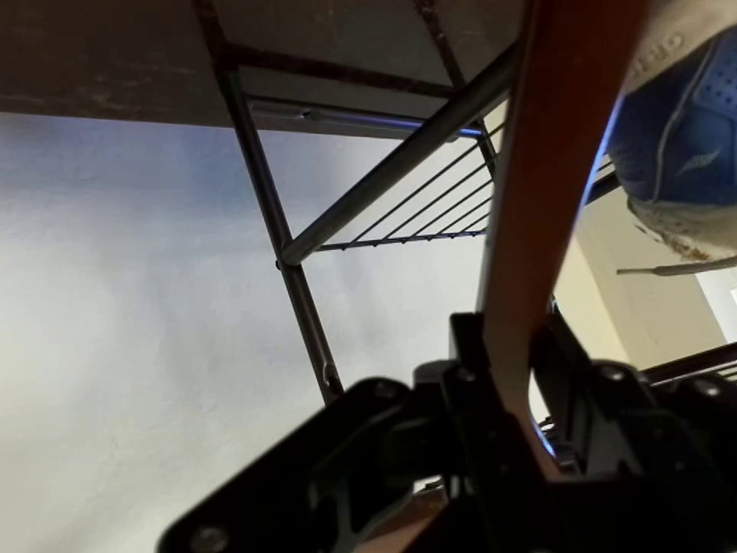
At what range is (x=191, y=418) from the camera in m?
0.660

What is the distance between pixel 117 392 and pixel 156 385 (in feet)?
0.136

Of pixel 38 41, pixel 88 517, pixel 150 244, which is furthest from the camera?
pixel 150 244

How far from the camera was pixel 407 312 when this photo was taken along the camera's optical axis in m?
0.933

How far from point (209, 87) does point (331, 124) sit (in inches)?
4.26

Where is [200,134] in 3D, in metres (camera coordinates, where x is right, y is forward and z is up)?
(-0.222, 0.770, 0.190)

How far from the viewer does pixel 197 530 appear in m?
0.085

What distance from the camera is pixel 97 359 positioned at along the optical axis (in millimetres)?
617

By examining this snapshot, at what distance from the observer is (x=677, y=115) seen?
176 millimetres

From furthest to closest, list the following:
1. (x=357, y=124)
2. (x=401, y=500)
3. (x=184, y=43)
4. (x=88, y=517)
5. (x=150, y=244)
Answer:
(x=150, y=244), (x=88, y=517), (x=357, y=124), (x=184, y=43), (x=401, y=500)

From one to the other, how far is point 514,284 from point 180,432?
59.1 cm

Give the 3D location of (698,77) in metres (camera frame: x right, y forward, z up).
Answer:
(0.104, 0.171, 0.063)

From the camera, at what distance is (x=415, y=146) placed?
0.961 feet

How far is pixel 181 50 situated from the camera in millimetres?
384

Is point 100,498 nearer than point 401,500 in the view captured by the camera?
No

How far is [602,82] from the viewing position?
10.5 cm

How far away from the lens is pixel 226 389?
2.284ft

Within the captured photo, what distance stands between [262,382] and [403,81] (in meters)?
0.414

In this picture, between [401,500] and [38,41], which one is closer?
[401,500]

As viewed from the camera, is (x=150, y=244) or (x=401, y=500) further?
(x=150, y=244)

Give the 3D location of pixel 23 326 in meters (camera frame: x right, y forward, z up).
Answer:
(-0.341, 0.584, -0.049)

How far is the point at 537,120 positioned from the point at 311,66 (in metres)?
0.374

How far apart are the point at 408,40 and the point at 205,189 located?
0.389m
